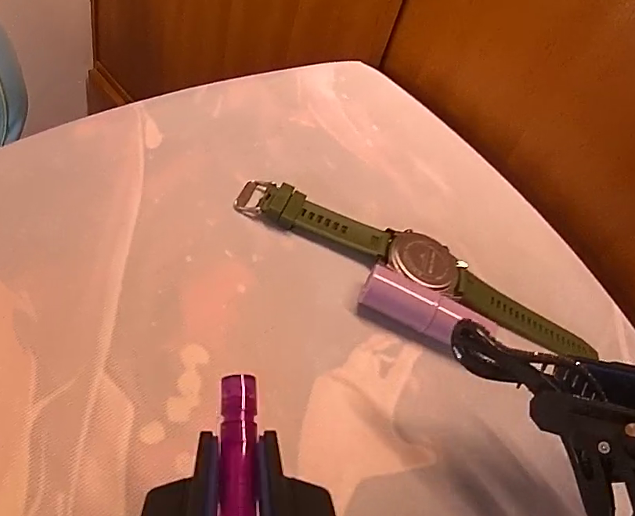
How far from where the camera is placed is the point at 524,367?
0.588 feet

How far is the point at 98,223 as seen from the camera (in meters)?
0.239

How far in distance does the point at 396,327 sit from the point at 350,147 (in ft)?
0.480

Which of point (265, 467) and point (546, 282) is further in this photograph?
point (546, 282)

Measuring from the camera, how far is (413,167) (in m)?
0.346

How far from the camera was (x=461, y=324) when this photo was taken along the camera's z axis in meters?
0.195

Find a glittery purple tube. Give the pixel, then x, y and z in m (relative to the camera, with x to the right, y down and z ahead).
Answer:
[239,498], at (-0.017, 0.055, 0.100)

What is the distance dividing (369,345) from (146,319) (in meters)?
0.110

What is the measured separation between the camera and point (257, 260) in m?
0.252

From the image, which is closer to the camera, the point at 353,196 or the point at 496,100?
the point at 353,196

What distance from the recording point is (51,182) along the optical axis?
0.818 feet

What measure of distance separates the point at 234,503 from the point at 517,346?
217 millimetres

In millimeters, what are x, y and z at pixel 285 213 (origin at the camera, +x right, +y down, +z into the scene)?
(-17, -25, 267)

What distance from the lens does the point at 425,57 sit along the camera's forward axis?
0.431 meters

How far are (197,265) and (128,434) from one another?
9.5 centimetres

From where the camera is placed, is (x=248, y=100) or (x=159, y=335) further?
(x=248, y=100)

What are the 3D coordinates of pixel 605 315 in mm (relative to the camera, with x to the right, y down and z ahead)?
(219, 34, 314)

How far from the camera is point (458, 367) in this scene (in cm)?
24.5
